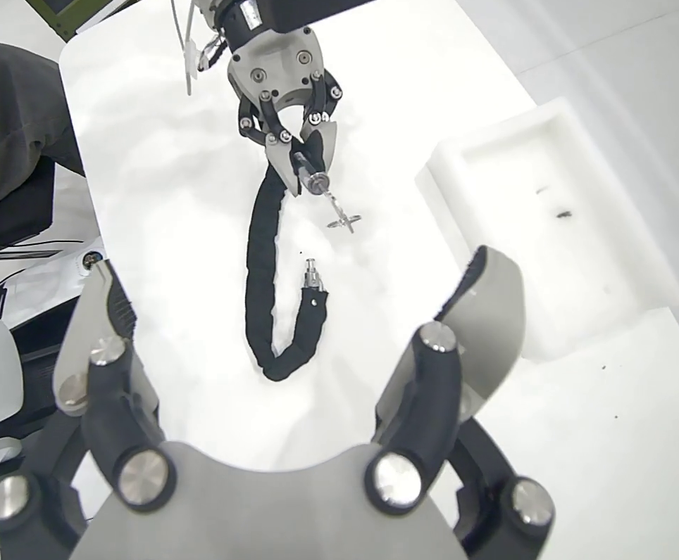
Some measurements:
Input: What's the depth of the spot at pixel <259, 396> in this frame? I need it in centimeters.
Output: 40.2 cm.
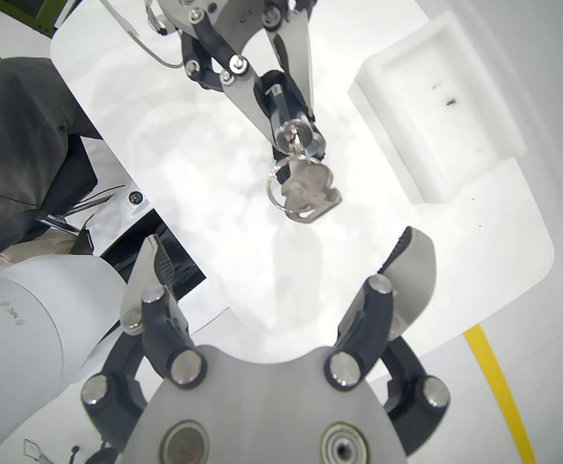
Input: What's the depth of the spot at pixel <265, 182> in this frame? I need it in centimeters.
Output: 39.5 cm.
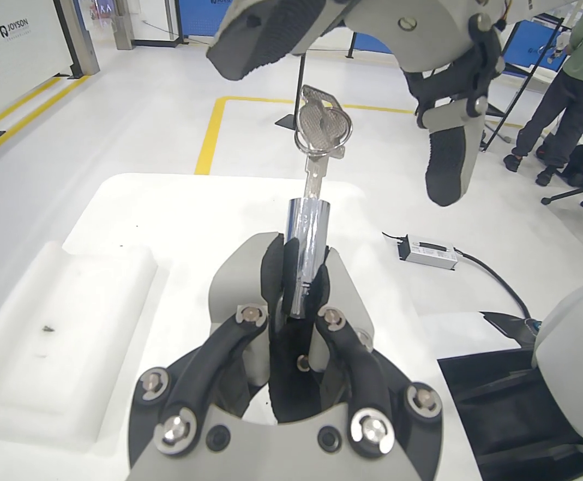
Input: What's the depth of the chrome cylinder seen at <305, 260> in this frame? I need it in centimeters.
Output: 11.0 cm.
